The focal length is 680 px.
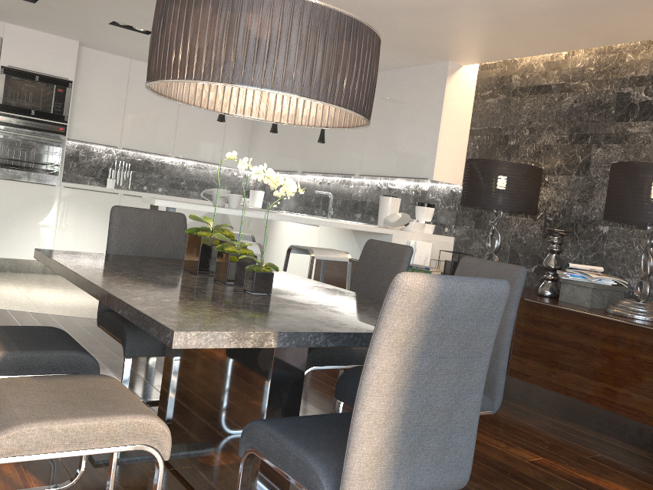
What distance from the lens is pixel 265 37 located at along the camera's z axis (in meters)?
2.08

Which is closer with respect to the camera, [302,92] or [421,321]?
[421,321]

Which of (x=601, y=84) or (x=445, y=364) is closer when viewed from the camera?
(x=445, y=364)

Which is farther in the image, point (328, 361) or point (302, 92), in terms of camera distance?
point (328, 361)

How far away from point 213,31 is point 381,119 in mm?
4480

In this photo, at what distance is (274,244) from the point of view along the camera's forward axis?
23.9 feet

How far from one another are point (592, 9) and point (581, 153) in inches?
49.5

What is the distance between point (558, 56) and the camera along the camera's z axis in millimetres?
5152

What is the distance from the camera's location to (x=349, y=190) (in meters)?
7.40

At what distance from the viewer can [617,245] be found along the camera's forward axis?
4576 mm

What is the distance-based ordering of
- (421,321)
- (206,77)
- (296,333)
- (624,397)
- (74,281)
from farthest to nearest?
1. (624,397)
2. (74,281)
3. (206,77)
4. (296,333)
5. (421,321)

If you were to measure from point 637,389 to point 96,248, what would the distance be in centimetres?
597

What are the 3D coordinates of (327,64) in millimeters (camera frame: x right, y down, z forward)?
(5, -576, 2151)

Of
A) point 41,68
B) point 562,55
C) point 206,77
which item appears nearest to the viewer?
point 206,77

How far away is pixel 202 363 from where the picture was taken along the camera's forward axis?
2.54m

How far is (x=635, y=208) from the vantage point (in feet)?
12.5

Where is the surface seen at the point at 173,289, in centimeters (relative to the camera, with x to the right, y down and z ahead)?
(-48, 14, 220)

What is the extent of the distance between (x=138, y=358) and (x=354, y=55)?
9.29 ft

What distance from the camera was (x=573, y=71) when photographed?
502 centimetres

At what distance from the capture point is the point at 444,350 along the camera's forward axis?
156 cm

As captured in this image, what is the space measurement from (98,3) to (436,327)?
16.9 feet

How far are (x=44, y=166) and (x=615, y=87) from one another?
5699 mm

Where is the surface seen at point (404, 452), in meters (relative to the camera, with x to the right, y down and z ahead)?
(0.18, 0.48, 1.56)
